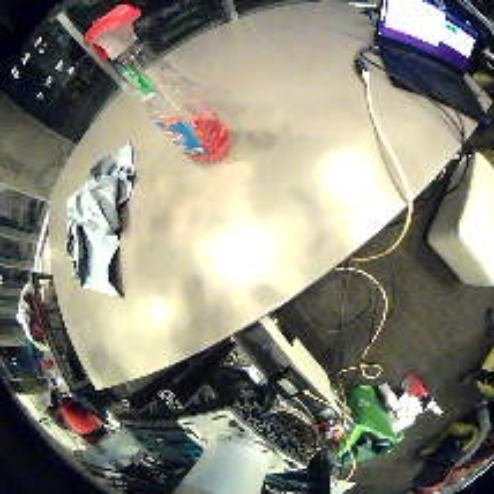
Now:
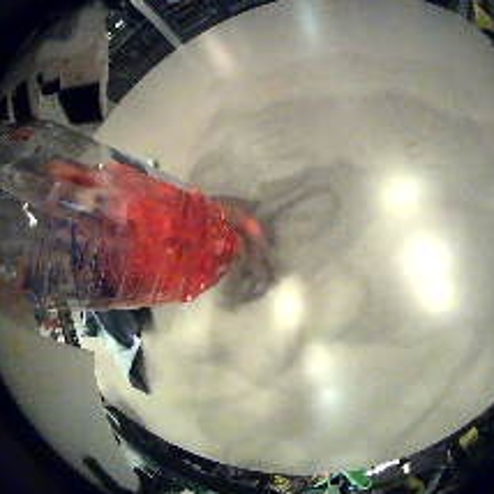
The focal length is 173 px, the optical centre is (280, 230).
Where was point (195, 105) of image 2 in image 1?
[147, 115]
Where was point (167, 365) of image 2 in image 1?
[135, 244]
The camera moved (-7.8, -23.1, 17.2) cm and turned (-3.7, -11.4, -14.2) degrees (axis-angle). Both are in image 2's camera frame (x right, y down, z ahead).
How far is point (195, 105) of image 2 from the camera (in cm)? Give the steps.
In image 1: (147, 115)
Lens distortion: too large to triangulate
Estimated depth: about 21.1 cm
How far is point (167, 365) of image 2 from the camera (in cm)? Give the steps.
In image 1: (135, 244)
Lens distortion: too large to triangulate
Estimated depth: about 15.8 cm
